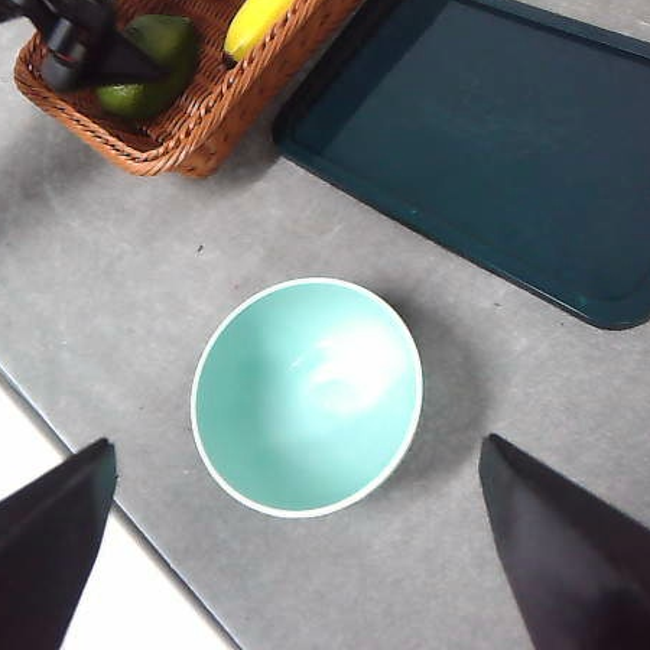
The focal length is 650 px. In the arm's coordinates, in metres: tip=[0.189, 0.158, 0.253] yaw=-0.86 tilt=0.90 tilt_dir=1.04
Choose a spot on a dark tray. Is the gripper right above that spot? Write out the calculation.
Dark tray: pixel (569, 152)
Spot straight below the gripper: (471, 563)
Gap right in the picture ≈ 0.080 m
Gap up in the picture ≈ 0.215 m
Picture right, in the arm's axes = (cos(yaw), sin(yaw)) = (cos(-0.86), sin(-0.86)) = (0.652, -0.758)
Picture up, in the arm's axes = (-sin(yaw), cos(yaw)) = (0.758, 0.652)
Move = gap right × picture right + gap up × picture up = 0.080 × (0.652, -0.758) + 0.215 × (0.758, 0.652) = (0.215, 0.080) m
Goal = tip + move = (0.189, 0.158) + (0.215, 0.080) = (0.404, 0.238) m
Distance to move = √(0.215² + 0.080²) = 0.229 m
Lined up (within 0.02 m)? 0.229 ≥ 0.02, so no
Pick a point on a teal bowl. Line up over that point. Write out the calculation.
Teal bowl: pixel (306, 397)
Spot straight below the gripper: (471, 563)
Gap right in the picture ≈ -0.082 m
Gap up in the picture ≈ 0.089 m
Picture right, in the arm's axes = (cos(yaw), sin(yaw)) = (cos(-0.86), sin(-0.86)) = (0.652, -0.758)
Picture up, in the arm's axes = (-sin(yaw), cos(yaw)) = (0.758, 0.652)
Move = gap right × picture right + gap up × picture up = -0.082 × (0.652, -0.758) + 0.089 × (0.758, 0.652) = (0.014, 0.120) m
Goal = tip + move = (0.189, 0.158) + (0.014, 0.120) = (0.203, 0.278) m
Distance to move = √(0.014² + 0.120²) = 0.121 m
Lined up to begin with (within 0.02 m)? 0.121 ≥ 0.02, so no
